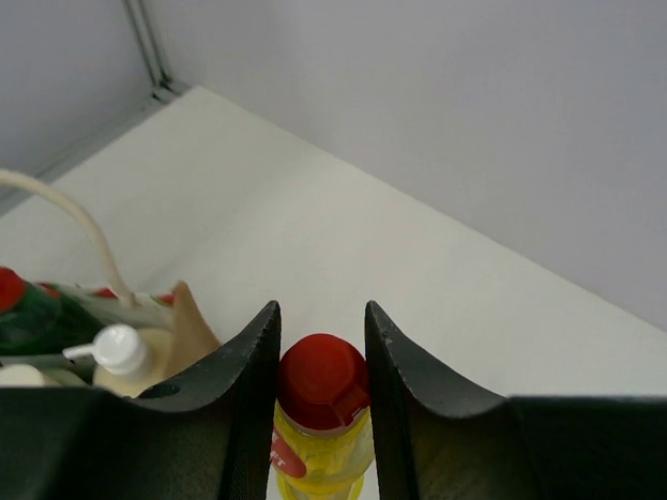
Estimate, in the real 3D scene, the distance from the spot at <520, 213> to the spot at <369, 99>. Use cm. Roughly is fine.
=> around 23 cm
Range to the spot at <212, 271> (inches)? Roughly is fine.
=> around 20 in
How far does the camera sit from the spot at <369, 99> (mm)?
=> around 513 mm
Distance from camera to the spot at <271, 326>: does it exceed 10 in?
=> no
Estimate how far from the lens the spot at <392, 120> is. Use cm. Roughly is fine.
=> around 51 cm
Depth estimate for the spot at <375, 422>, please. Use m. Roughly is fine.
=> around 0.11 m
